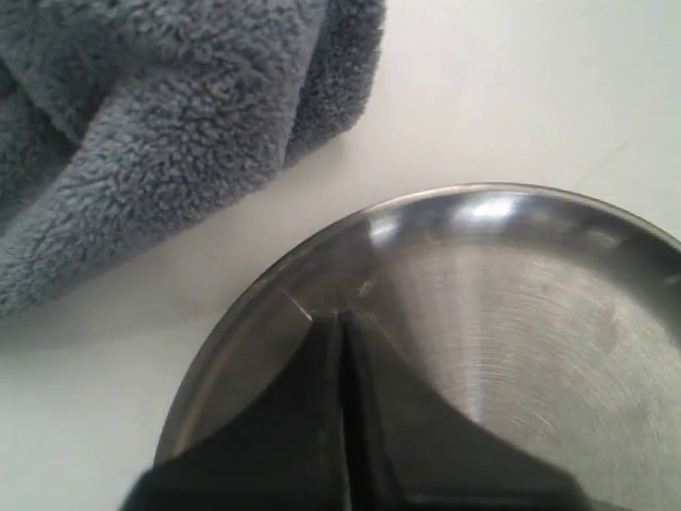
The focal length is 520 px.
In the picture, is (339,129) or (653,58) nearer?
(339,129)

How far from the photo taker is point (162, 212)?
14.1 cm

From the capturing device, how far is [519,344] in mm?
215

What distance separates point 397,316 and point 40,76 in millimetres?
147

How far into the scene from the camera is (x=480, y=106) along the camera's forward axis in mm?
219

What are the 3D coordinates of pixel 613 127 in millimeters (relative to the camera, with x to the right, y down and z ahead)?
(115, -44, 221)

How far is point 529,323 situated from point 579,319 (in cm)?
2.1

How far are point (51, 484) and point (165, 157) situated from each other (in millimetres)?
158

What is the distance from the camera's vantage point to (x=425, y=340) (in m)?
0.214

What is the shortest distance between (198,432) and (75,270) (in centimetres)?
8.5

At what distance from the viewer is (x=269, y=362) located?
0.690 ft

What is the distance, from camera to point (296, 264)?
0.201m

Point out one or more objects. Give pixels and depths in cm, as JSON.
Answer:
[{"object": "plate", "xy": [532, 318], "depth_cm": 21.6}, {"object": "towel", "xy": [161, 138], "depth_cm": 12.9}]

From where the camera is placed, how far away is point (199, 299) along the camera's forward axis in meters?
0.212

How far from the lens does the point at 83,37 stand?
12.6 centimetres

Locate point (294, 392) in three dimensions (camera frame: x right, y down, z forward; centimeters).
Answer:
(-0.7, 2.5, 8.2)
